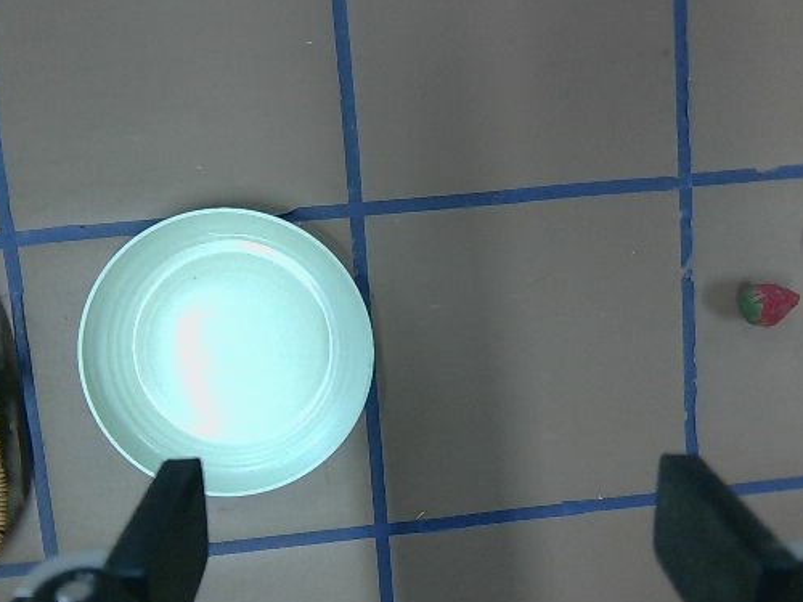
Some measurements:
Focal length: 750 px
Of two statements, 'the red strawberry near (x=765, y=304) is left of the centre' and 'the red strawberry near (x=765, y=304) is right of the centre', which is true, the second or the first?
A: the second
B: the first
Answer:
A
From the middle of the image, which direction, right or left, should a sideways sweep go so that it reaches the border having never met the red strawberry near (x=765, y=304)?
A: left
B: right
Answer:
A
